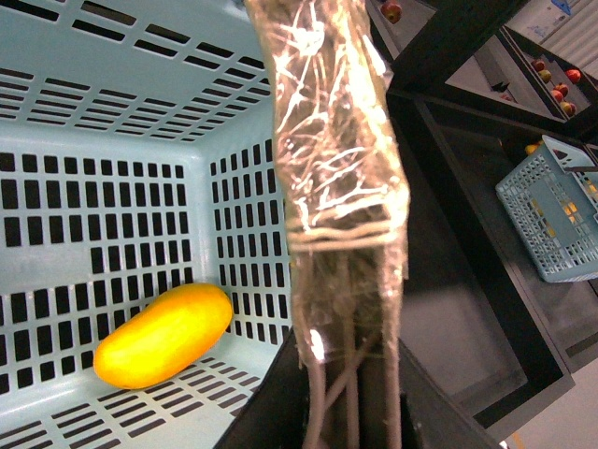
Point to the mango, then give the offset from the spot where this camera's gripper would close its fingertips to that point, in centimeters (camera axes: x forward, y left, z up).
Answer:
(164,337), offset (17.7, 11.0, -6.0)

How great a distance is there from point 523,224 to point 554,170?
0.201 m

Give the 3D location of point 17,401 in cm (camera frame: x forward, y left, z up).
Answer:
(25.1, 19.1, -11.7)

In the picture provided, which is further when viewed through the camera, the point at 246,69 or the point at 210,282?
the point at 210,282

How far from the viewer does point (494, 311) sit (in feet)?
3.086

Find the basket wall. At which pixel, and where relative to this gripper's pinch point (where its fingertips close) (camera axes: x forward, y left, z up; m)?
(103, 111), offset (0.151, 0.143, 0.102)

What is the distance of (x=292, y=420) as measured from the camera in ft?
0.199

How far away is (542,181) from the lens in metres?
1.229

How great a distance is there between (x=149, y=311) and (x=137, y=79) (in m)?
0.172

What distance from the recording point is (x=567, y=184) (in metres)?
1.159

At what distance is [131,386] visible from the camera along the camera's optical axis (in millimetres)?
264

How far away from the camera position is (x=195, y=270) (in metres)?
0.338

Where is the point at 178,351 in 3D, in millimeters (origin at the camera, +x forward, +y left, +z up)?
(281, 91, -92)

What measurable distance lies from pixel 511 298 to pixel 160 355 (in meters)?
0.885

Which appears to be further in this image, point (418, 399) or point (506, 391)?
point (506, 391)

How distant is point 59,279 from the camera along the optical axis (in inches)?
10.57

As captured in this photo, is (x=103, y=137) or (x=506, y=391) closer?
(x=103, y=137)

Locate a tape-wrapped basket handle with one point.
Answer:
[336, 168]

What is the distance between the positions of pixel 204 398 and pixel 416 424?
236mm

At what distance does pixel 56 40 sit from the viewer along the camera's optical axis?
0.174m
